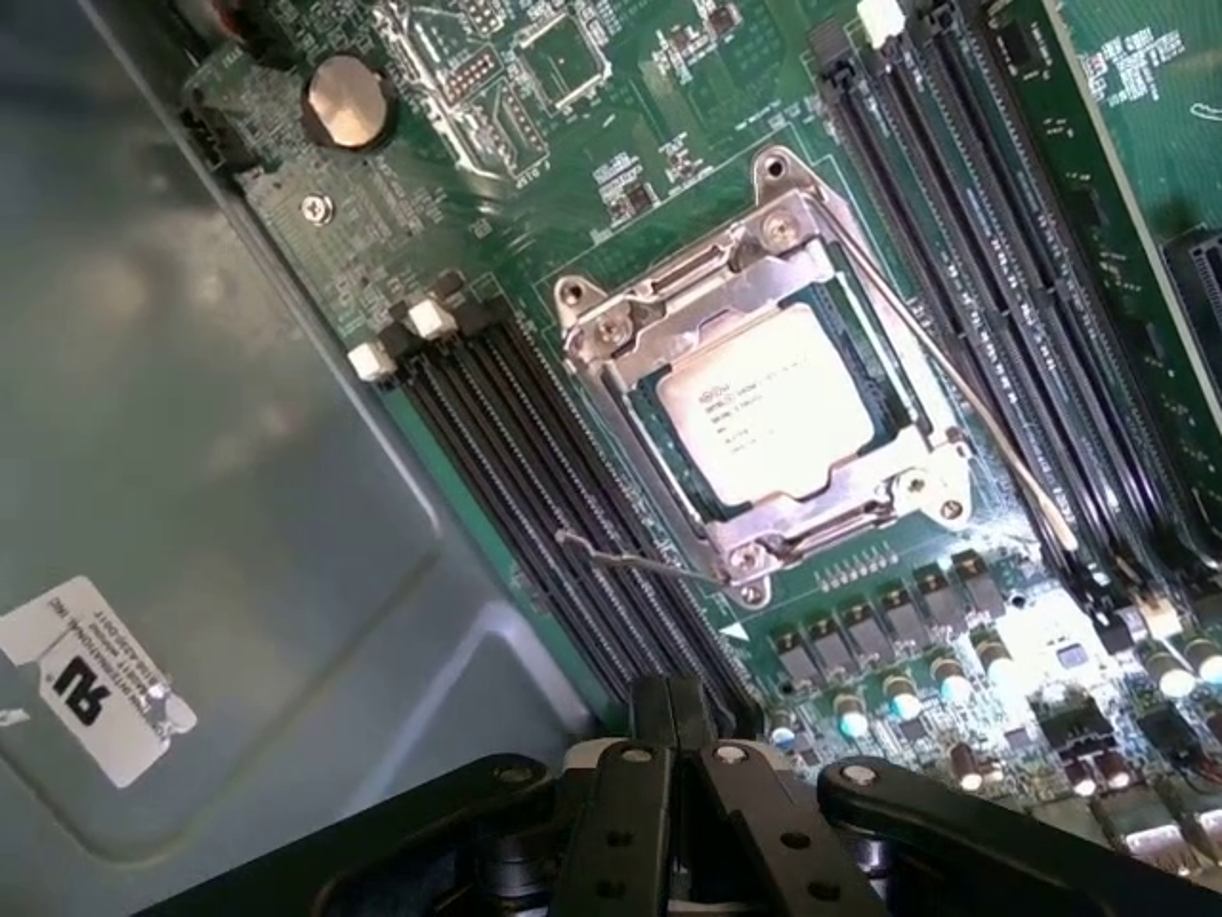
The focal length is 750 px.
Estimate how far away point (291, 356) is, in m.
0.190
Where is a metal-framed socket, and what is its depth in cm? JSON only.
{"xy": [631, 308], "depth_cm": 18.3}
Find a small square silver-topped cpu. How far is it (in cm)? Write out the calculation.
Position in the image: (774, 405)
Edges: (691, 458), (845, 366)
Size in the image = sqrt((845 - 691)**2 + (458 - 366)**2) = 179 px
Physical size ~ 4.3 cm
Depth = focal length * physical size / size in the image = 750 * 4.3 / 179 = 18.0 cm
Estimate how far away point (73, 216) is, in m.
0.148
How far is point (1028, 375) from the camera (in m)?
0.174
